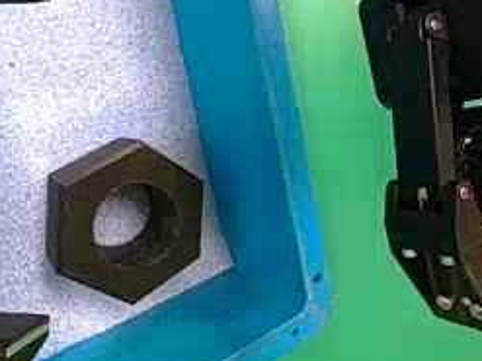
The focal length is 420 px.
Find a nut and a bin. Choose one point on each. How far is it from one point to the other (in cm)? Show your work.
Nut: pixel (73, 221), depth ~ 22.8 cm
Bin: pixel (283, 162), depth ~ 25.1 cm
Gap across the image ~ 12.0 cm
Depth gap = 25.1 - 22.8 = 2.3 cm
Distance = sqrt(gap across the image**2 + depth gap**2) = sqrt(12.0**2 + 2.3**2) = 12.2 cm
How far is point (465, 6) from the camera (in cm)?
12.1
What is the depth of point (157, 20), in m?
0.292
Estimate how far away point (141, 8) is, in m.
0.287
